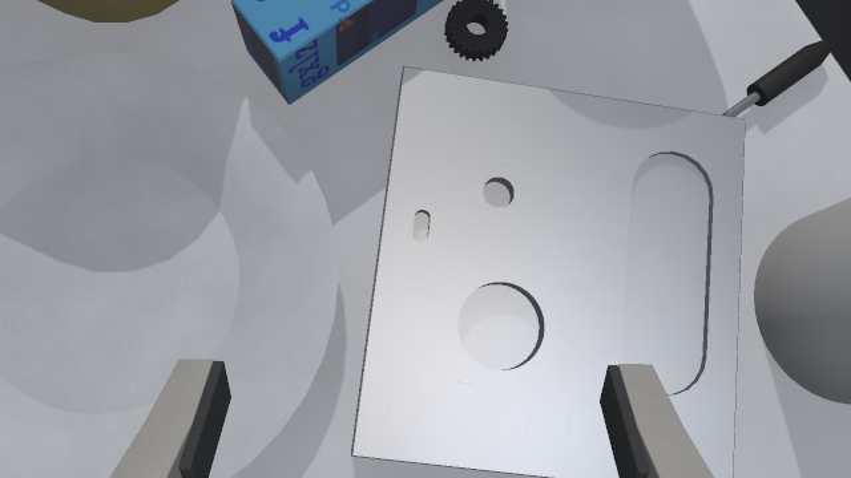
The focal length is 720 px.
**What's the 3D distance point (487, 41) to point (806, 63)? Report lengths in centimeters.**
13.3

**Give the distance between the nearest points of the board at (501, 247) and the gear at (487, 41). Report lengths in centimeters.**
1.5

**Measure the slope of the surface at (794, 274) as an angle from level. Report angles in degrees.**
87

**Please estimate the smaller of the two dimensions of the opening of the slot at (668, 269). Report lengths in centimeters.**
3.2

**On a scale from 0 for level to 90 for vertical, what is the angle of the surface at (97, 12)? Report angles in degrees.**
90

